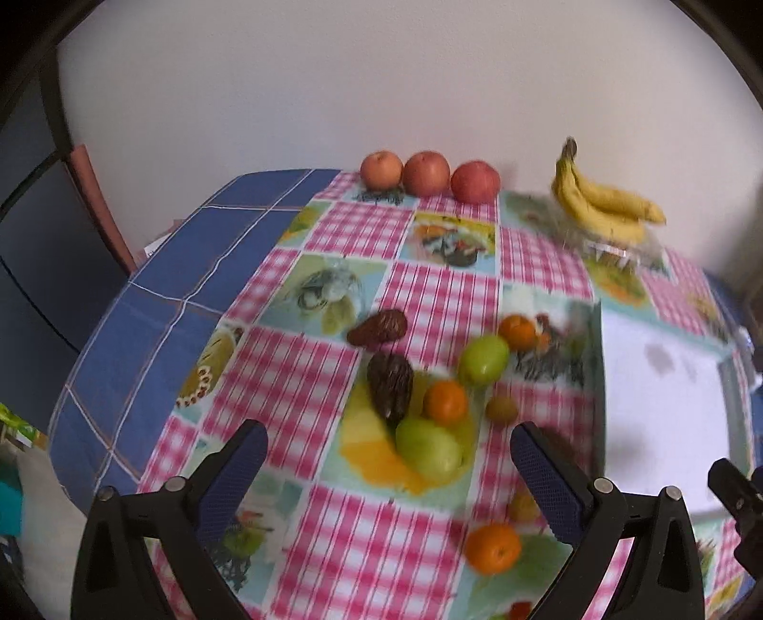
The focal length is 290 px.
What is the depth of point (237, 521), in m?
0.176
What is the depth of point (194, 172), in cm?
57.0
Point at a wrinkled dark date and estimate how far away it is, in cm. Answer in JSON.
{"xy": [390, 373], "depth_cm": 22.0}
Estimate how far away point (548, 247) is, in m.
0.343
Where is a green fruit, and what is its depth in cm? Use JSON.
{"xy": [430, 450], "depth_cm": 18.1}
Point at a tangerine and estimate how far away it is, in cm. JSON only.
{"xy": [494, 547], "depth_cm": 14.0}
